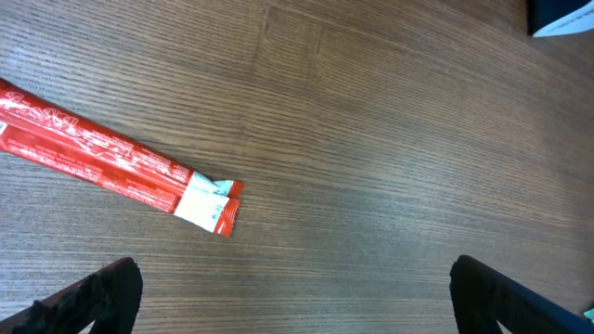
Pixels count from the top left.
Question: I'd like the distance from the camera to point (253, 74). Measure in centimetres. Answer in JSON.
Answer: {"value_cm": 18.5}

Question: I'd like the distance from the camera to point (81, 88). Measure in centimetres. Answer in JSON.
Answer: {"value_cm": 15.5}

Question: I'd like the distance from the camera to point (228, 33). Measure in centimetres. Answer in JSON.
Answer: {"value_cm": 17.9}

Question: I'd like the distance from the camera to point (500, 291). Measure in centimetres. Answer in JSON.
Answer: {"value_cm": 7.2}

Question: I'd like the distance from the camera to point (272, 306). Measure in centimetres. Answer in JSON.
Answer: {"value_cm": 19.9}

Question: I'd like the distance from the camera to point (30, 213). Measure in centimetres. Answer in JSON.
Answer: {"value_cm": 15.1}

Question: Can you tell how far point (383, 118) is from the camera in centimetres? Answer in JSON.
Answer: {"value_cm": 22.0}

